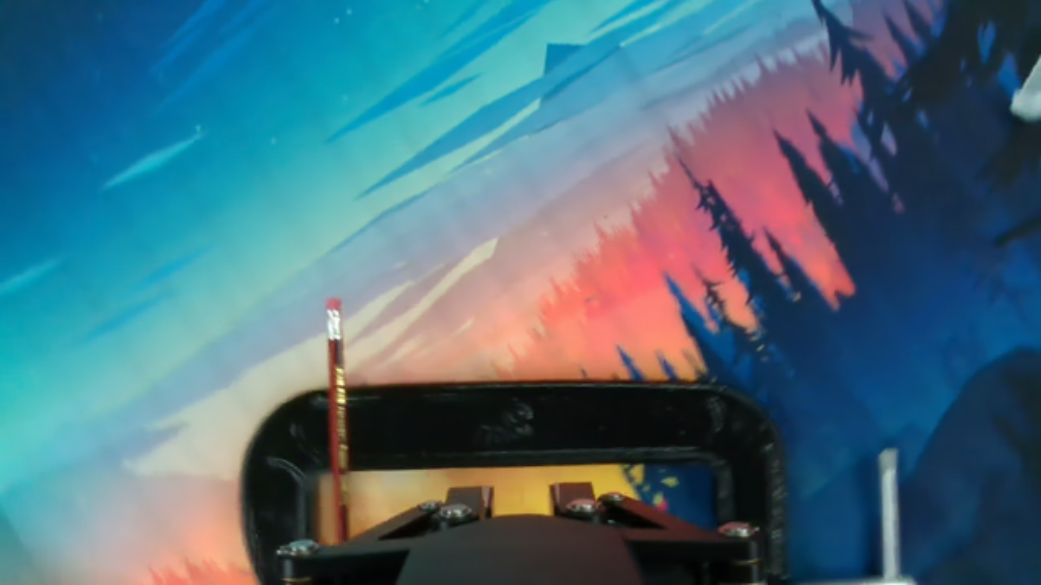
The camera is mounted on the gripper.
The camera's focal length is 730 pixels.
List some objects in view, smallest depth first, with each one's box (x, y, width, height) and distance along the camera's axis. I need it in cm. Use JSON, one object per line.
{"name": "red pencil", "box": [327, 299, 23, 244], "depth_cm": 35.5}
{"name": "black plastic frame", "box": [241, 382, 546, 203], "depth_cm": 40.3}
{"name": "white plastic part", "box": [808, 448, 109, 137], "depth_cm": 41.8}

